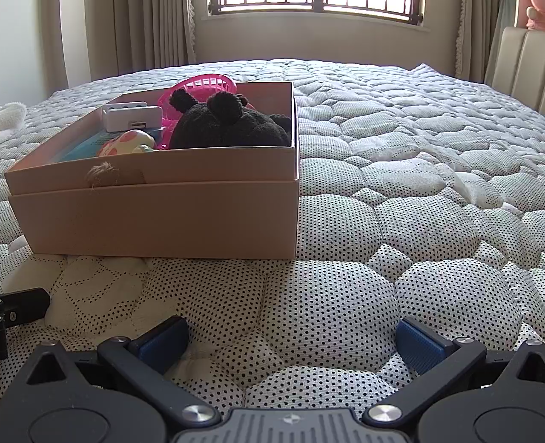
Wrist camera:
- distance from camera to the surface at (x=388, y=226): 7.8 inches
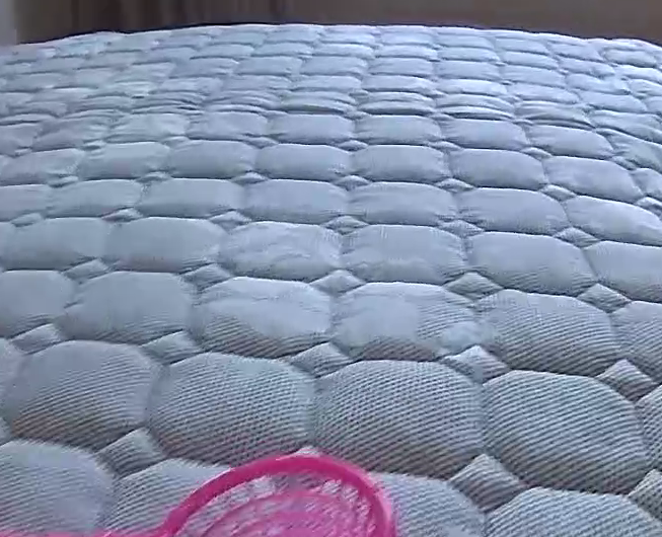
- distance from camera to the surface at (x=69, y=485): 10.7 inches
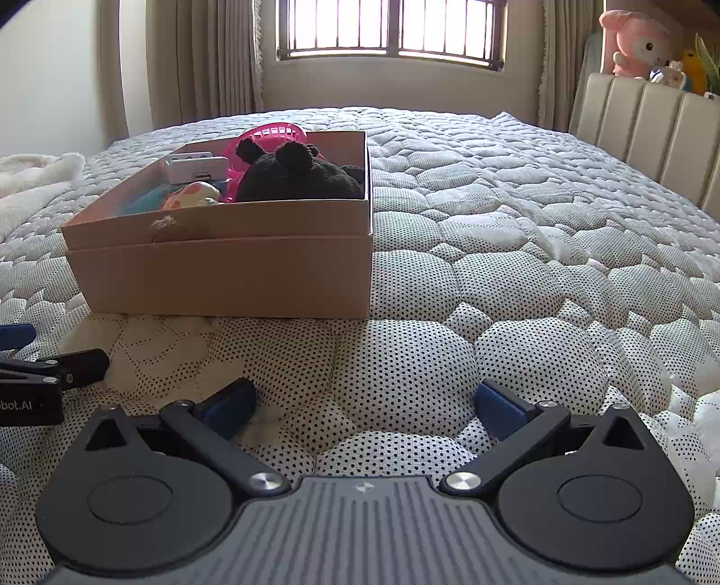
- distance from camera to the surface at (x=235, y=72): 58.1 inches
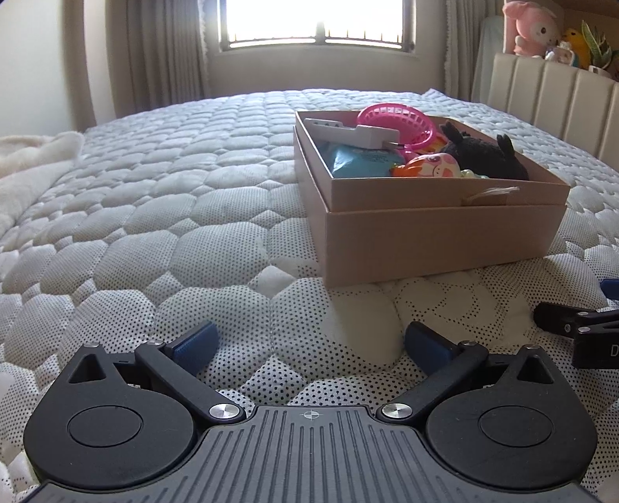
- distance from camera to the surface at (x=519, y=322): 5.5 inches
